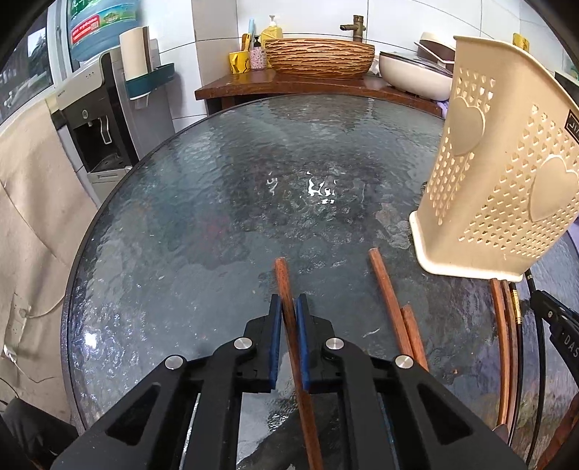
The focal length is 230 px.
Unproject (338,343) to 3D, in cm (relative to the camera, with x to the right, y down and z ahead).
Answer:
(1.8, 3.9, 7.3)

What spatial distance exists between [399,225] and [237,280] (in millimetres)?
135

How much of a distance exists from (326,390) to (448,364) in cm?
9.8

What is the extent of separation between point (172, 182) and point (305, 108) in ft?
0.901

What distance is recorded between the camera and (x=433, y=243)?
132 millimetres

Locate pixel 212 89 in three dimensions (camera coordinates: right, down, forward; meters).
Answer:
(-0.246, -0.470, 0.582)

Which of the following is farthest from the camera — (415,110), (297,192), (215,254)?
(415,110)

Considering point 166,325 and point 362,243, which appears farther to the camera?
point 362,243

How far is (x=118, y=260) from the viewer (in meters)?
0.154

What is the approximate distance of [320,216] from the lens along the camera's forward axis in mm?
181

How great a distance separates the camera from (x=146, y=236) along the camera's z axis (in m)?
0.171

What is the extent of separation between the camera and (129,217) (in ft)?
0.620

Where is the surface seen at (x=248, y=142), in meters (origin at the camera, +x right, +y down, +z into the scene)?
(-0.053, -0.120, 0.273)

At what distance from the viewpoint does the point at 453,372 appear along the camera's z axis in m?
0.093

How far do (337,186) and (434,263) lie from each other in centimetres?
11.3

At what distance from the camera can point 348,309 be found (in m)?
0.129

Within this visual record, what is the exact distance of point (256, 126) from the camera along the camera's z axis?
313 millimetres

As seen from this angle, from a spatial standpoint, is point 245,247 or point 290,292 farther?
point 245,247

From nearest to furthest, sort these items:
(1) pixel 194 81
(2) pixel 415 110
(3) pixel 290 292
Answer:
(3) pixel 290 292, (2) pixel 415 110, (1) pixel 194 81

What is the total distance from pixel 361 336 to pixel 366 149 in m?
0.227

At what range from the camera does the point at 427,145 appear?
0.286 metres

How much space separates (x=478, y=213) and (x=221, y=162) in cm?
24.9

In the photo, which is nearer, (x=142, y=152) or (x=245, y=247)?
(x=245, y=247)
